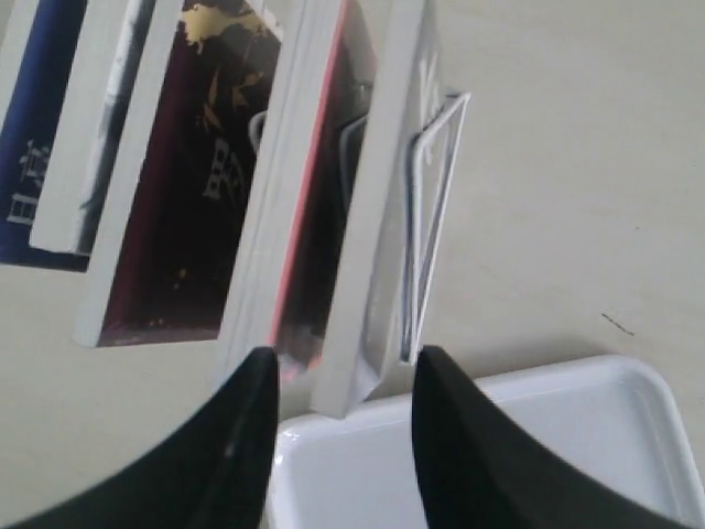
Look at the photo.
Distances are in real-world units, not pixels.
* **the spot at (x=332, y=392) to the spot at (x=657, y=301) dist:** 10.6 in
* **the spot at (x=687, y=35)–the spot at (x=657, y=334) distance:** 7.7 in
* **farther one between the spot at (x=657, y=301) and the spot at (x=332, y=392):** the spot at (x=657, y=301)
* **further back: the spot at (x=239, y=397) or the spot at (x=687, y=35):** the spot at (x=687, y=35)
